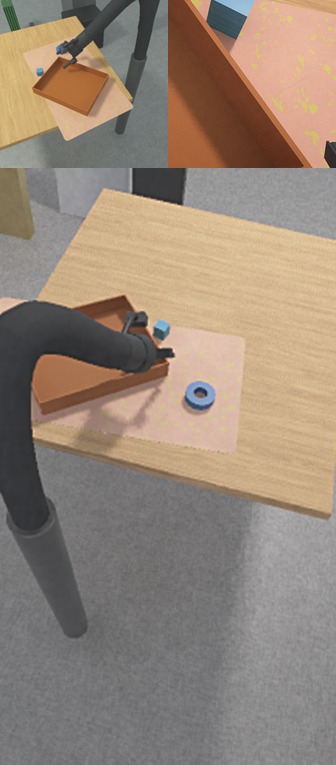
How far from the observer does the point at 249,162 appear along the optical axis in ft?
0.454

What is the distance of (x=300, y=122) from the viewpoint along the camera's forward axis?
170 mm

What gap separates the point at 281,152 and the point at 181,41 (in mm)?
112

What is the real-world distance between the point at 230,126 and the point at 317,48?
12.7 cm

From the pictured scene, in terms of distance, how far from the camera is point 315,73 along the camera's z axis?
0.648ft

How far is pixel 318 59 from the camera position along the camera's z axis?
0.676ft

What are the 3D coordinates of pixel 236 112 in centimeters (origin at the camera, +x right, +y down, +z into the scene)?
(-1.1, 2.1, 14.5)

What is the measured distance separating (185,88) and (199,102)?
0.048 feet

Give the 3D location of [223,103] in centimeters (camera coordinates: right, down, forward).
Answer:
(-2.2, 1.5, 14.8)

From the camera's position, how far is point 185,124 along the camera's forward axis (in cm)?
13.3

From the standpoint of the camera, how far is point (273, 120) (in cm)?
11.4

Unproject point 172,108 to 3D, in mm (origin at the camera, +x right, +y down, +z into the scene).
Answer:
(-55, 17, 134)

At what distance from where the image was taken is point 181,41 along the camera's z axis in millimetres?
156

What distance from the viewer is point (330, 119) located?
0.596ft

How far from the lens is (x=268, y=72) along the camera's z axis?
178 mm
